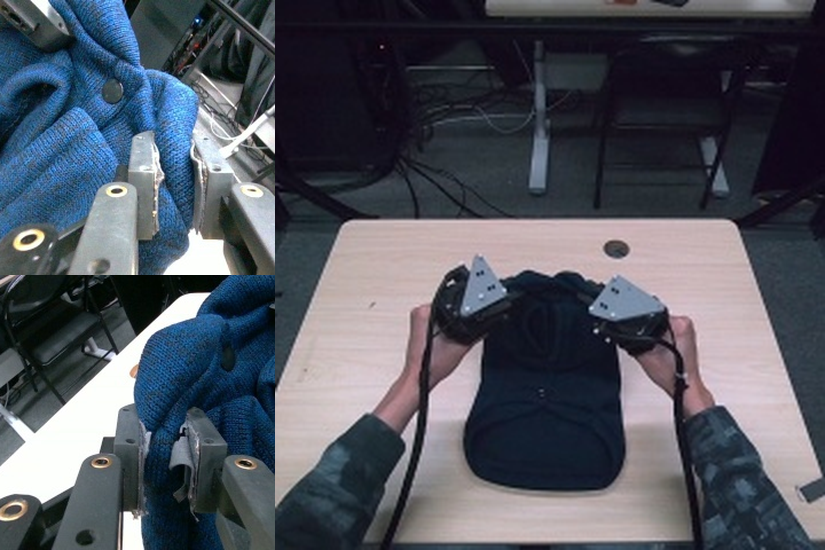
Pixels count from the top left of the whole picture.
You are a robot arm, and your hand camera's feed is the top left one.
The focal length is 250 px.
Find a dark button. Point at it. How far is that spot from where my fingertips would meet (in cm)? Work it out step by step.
Where the fingertips would meet: at (168, 151), depth ≈ 11.2 cm
Dark button: at (114, 90), depth ≈ 12.8 cm
Forward = object depth - fingertip depth = 12.8 - 11.2 = 1.6 cm
Right of the fingertips ≈ -2.7 cm
Down from the fingertips ≈ -3.0 cm
Total distance = √(forward² + right² + down²) = √(1.6² + (-2.7)² + (-3.0)²) = 4.3 cm
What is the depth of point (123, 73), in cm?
12.5
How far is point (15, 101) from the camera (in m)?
0.12
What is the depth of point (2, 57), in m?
0.14
